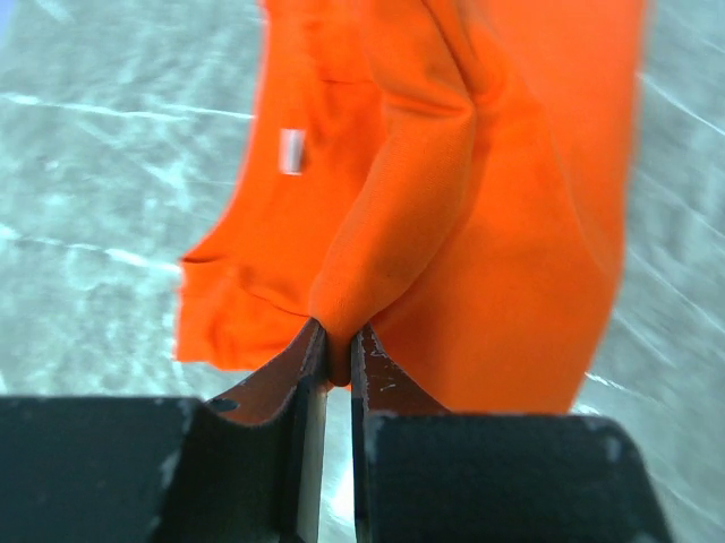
1. If I'm looking through this camera, how far away is the spot at 595,70, in centimeters?
22.6
2. Which of these is closer to the viewer: the spot at 141,329 or the spot at 697,309?
spot at 697,309
3. Camera-to-spot at 163,377 range, in centimeters?
28.4
4. Check whether the spot at 101,148 lies at a greater depth than the spot at 688,509. Return a boolean.
true
5. Taking depth into account, what's the distance between the spot at 629,385 and the spot at 595,70, in centimeters?
16.3
6. For this image, determine the depth of the spot at 629,385. Answer in centimeters.
22.5
